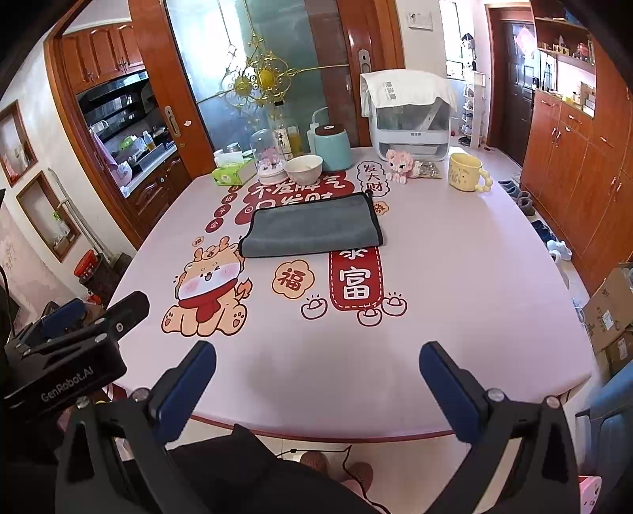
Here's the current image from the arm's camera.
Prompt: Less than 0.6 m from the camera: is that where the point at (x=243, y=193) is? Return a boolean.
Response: False

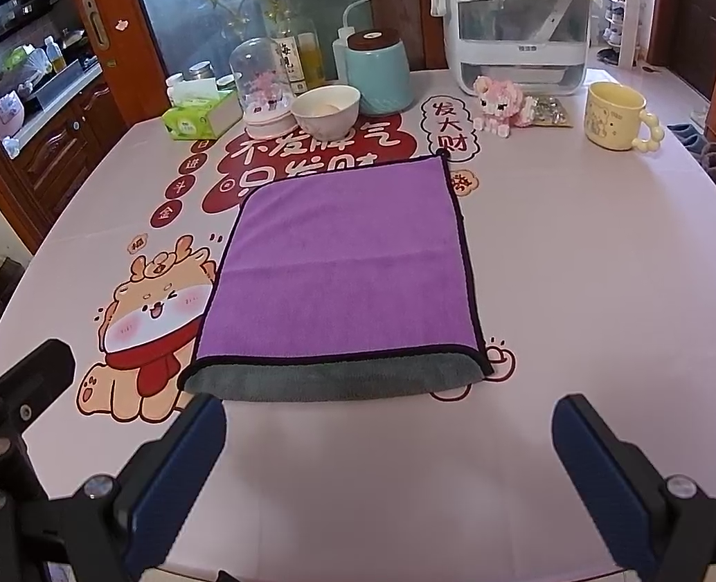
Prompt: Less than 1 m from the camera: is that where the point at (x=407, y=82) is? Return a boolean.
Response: True

